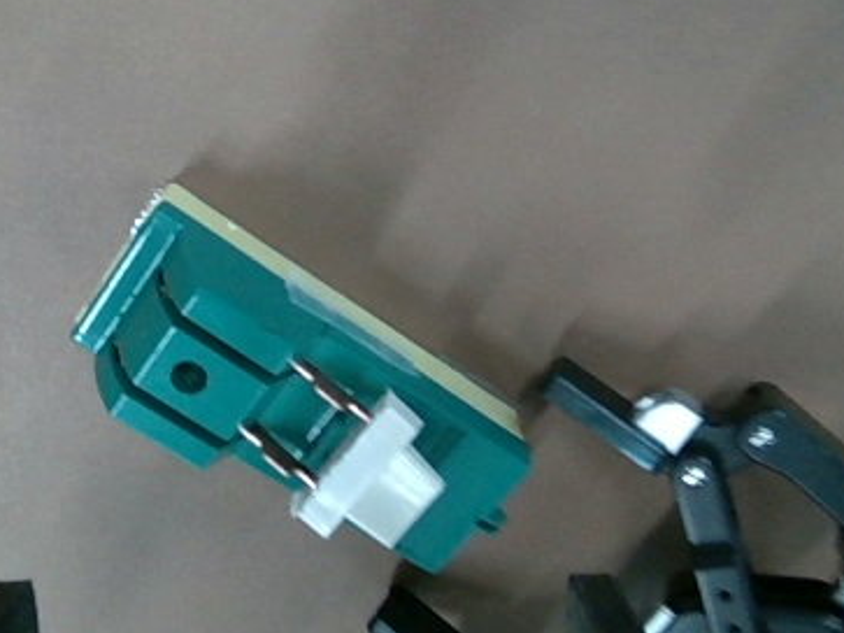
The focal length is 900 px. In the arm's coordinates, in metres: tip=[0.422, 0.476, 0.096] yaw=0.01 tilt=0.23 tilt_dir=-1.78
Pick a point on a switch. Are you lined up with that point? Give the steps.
Switch: pixel (289, 403)
Where the gripper would land: (330, 418)
Gap right in the image ≈ -0.010 m
Gap up in the image ≈ 0.003 m
Image right, in the arm's axes = (cos(yaw), sin(yaw)) = (cos(0.01), sin(0.01)) = (1.000, 0.010)
Image up, in the arm's axes = (-sin(yaw), cos(yaw)) = (-0.010, 1.000)
Move = gap right * image right + gap up * image up = -0.010 * (1.000, 0.010) + 0.003 * (-0.010, 1.000) = (-0.010, 0.003) m
Goal = tip + move = (0.422, 0.476) + (-0.010, 0.003) = (0.412, 0.479) m
Length of the move = sqrt((-0.010)^2 + 0.003^2) = 0.010 m
Lined up (within 0.02 m)? 0.010 < 0.02, so yes
